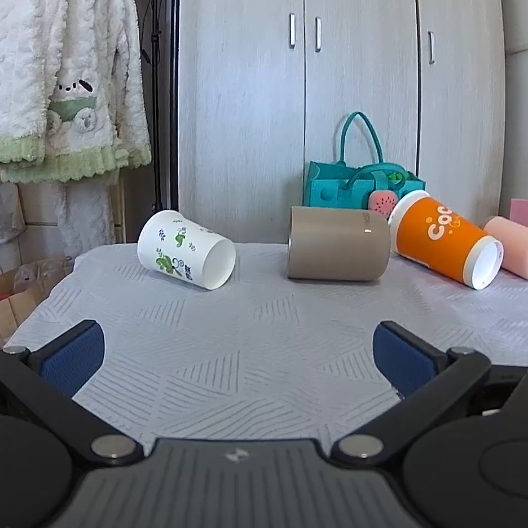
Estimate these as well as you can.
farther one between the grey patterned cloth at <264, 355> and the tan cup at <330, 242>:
tan cup
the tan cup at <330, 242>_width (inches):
3
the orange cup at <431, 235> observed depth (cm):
44
